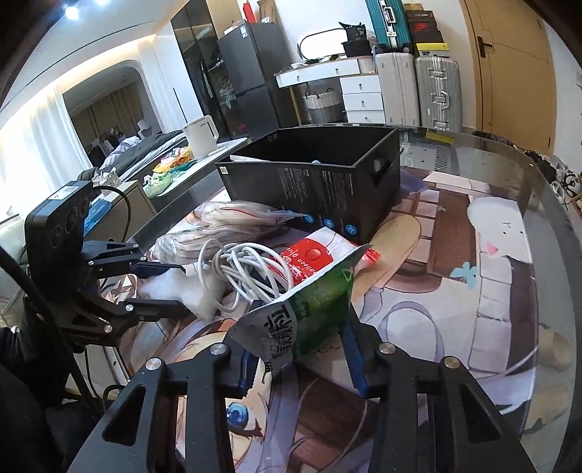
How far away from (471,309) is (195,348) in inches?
8.17

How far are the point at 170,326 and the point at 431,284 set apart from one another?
0.727ft

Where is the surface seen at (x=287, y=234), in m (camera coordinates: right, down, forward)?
(-0.014, -0.017, 0.223)

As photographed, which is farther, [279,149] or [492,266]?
[279,149]

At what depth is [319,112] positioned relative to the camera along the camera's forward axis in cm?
179.2

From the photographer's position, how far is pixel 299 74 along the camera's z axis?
5.120ft

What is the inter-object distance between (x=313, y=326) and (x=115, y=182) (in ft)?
3.887

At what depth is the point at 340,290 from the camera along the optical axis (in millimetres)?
90

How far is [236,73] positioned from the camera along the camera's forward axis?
1771 mm

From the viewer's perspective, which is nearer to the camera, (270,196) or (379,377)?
(379,377)

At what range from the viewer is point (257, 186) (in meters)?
0.206

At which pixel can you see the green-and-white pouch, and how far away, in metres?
[309, 302], 0.083 metres

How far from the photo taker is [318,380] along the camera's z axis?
0.385 feet

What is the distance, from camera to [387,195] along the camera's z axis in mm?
206

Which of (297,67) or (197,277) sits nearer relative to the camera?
(197,277)

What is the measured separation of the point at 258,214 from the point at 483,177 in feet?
1.043

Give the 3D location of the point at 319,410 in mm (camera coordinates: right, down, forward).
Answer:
(10, 90, 104)

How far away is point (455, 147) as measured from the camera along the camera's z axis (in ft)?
1.136
